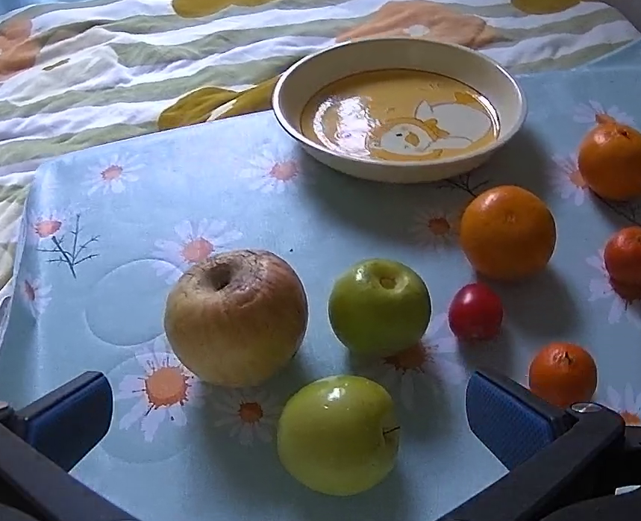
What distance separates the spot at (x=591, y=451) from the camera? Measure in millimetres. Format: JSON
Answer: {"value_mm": 81}
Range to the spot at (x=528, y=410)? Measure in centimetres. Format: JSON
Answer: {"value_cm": 11.2}
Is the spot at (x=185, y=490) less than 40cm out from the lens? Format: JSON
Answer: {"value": true}
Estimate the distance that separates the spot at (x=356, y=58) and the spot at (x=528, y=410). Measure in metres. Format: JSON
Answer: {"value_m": 0.441}
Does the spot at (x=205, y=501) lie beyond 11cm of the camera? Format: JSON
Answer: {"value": true}
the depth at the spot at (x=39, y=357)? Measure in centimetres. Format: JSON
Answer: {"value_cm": 31.3}
